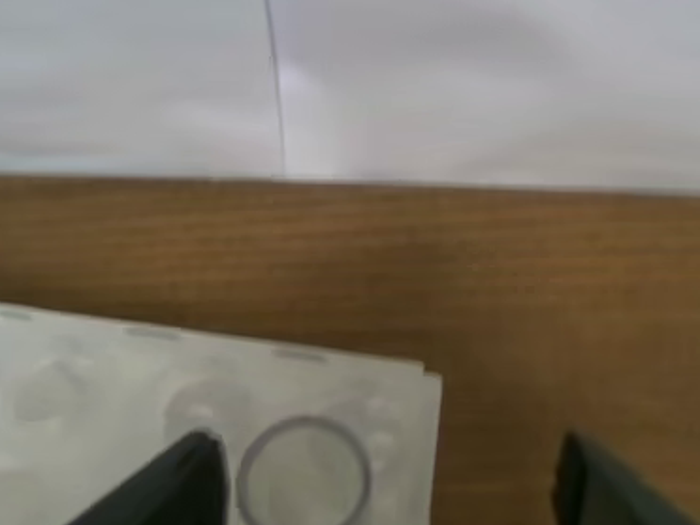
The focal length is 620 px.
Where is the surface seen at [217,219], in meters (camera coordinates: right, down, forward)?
(-0.058, -0.019, 0.279)

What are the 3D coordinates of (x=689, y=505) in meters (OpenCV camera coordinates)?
(0.115, 0.082, 0.197)

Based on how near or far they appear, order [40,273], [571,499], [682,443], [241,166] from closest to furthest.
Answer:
[571,499] < [682,443] < [40,273] < [241,166]

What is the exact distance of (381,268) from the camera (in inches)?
10.28

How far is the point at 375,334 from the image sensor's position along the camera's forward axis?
24.1cm

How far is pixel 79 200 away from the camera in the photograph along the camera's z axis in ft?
0.94

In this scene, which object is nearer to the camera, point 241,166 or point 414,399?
point 414,399

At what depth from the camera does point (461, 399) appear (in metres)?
0.22

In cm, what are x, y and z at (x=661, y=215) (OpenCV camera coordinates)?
(14.5, -2.2, 27.7)

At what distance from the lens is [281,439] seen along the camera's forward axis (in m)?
0.12

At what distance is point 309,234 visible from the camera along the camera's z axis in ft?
0.90

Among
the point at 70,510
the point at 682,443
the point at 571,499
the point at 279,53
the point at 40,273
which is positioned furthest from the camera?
the point at 40,273

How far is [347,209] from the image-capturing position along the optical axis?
28.1 centimetres

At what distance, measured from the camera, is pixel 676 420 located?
0.21 m

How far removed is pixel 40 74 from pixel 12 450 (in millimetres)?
182

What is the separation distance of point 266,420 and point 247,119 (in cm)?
17.2

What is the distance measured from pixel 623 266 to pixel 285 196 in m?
0.15

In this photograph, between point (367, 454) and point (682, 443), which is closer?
point (367, 454)

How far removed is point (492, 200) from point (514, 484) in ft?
0.44

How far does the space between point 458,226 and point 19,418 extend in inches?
7.64

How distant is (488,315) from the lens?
245mm

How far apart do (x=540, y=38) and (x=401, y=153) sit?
0.251ft

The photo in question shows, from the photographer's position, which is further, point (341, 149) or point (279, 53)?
point (341, 149)
